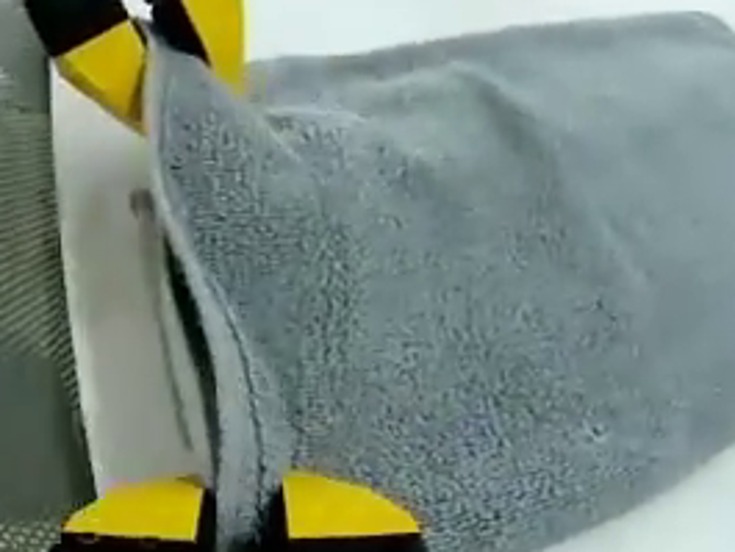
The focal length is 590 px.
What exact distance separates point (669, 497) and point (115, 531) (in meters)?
0.162

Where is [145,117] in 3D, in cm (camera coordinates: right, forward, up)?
(-6.2, 15.4, 4.5)

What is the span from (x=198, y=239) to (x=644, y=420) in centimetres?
14.3

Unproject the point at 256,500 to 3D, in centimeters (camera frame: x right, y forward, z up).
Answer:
(-2.0, 10.7, -4.4)

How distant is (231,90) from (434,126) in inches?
3.04

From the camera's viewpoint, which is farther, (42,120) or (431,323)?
(42,120)

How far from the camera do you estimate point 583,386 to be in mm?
168

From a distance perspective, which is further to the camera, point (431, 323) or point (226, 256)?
point (431, 323)

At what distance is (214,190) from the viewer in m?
0.156

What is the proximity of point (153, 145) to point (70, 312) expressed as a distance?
0.067m

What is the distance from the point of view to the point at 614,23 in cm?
27.4

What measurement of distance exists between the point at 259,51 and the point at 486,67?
0.341ft

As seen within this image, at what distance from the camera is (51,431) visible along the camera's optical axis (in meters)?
0.154

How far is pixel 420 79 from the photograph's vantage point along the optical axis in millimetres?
226

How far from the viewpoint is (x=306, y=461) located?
0.141m

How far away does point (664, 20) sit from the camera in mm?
284

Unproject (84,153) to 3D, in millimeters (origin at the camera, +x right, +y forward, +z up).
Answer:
(-112, 213, 49)

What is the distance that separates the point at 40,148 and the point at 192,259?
0.128 m

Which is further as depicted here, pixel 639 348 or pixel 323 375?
pixel 639 348

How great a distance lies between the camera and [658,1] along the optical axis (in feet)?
1.068

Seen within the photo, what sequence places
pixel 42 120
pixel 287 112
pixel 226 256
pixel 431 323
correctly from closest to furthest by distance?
pixel 226 256
pixel 431 323
pixel 287 112
pixel 42 120

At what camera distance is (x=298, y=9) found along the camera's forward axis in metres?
0.275

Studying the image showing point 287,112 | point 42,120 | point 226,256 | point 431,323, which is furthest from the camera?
point 42,120
